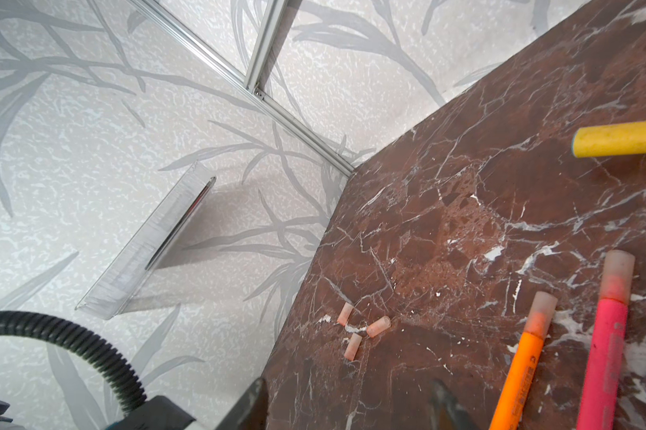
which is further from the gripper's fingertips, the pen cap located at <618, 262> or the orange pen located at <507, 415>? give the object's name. pen cap
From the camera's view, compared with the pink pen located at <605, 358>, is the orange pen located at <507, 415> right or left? left
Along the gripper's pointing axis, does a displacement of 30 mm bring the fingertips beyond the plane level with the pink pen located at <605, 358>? no
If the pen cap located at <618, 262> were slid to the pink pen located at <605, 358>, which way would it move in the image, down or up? down
